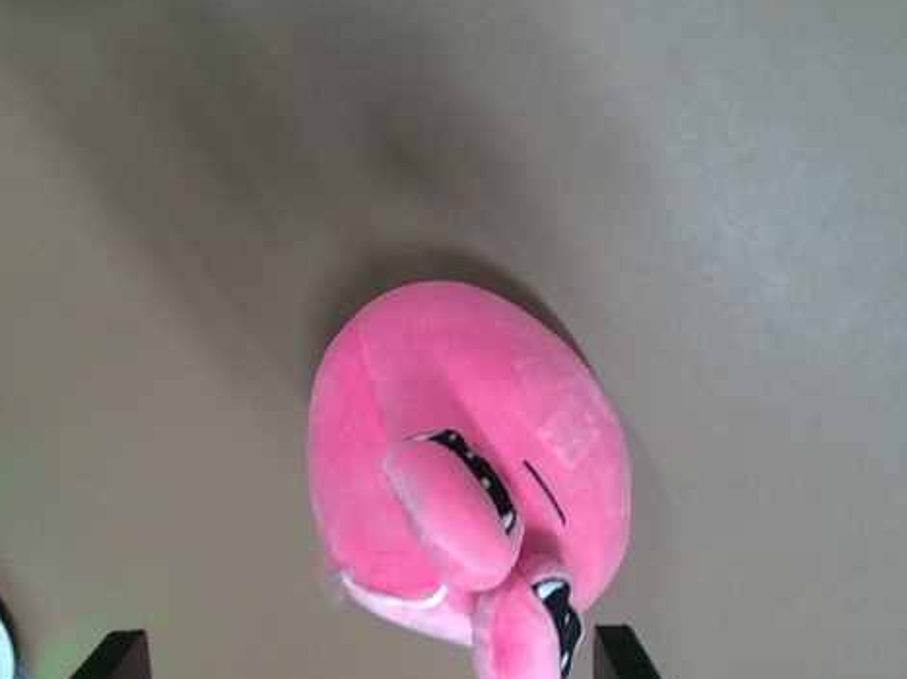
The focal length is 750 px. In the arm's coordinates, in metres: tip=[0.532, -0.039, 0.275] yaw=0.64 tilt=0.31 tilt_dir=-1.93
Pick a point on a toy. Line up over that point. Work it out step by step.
Toy: at (469, 484)
Going straight down, the gripper lands at: (494, 406)
Offset right in the picture ≈ 0.002 m
Offset up in the picture ≈ -0.008 m
Picture right, in the arm's axes = (cos(yaw), sin(yaw)) = (cos(0.64), sin(0.64)) = (0.802, 0.597)
Picture up, in the arm's axes = (-sin(yaw), cos(yaw)) = (-0.597, 0.802)
Move = offset right × picture right + offset up × picture up = 0.002 × (0.802, 0.597) + (-0.008) × (-0.597, 0.802) = (0.006, -0.005) m
Target = tip + move = (0.532, -0.039) + (0.006, -0.005) = (0.538, -0.044) m
Distance to move = √(0.006² + (-0.005)²) = 0.008 m
Lined up before moving (within 0.02 m)? 0.008 < 0.02, so yes
